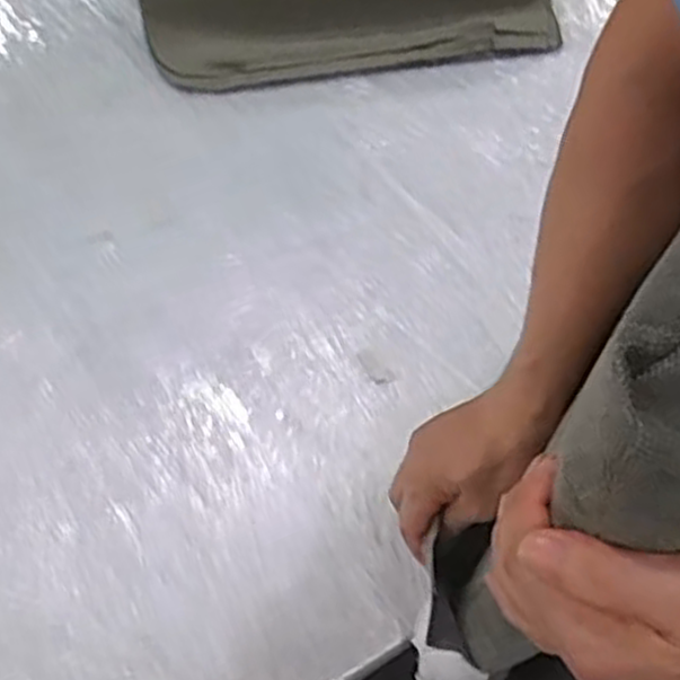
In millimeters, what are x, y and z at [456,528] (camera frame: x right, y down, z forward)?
(78, 126, 584)

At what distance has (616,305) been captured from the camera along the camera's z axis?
48.3 centimetres

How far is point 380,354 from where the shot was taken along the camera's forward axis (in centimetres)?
81.4

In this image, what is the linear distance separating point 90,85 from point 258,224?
29.2cm

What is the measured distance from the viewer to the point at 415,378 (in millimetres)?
796

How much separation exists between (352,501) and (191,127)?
49.3 cm

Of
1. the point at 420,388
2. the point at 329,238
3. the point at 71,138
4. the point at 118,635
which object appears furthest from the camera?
the point at 71,138

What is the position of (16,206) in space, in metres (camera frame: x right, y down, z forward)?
(-0.338, -0.140, 0.957)

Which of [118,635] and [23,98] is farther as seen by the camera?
[23,98]

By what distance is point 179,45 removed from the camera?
1.025 m

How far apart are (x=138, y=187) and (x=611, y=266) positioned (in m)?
0.626

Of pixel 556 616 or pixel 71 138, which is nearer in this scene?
pixel 556 616

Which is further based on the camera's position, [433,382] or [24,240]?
[24,240]

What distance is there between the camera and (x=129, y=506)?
75.6 centimetres

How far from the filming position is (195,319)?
860 millimetres

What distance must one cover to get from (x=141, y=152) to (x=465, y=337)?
42.9 cm

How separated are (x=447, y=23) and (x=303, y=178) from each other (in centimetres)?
26.3

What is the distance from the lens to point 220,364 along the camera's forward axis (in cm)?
82.9

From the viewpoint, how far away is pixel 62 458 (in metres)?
0.788

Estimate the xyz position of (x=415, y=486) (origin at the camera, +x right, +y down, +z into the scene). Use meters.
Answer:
(0.050, 0.096, 0.573)

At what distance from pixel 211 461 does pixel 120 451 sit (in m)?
0.082

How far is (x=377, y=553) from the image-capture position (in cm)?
71.4

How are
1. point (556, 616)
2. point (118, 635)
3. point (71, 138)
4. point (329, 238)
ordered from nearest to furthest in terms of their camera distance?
point (556, 616)
point (118, 635)
point (329, 238)
point (71, 138)
